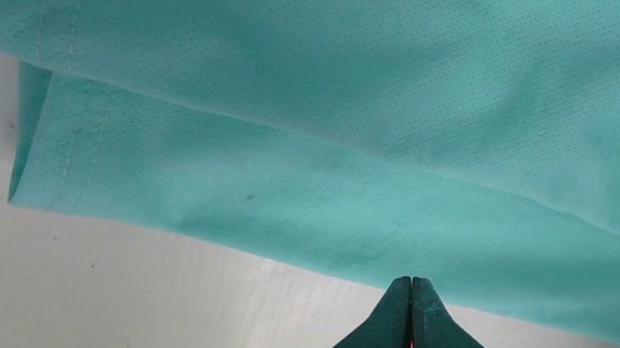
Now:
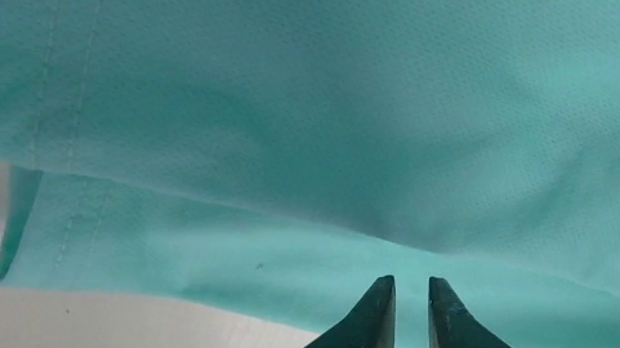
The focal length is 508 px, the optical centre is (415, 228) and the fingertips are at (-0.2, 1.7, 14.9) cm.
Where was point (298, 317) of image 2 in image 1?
[287, 252]
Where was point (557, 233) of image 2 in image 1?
[521, 147]
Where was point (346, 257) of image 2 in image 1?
[329, 186]
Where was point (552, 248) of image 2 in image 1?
[517, 162]
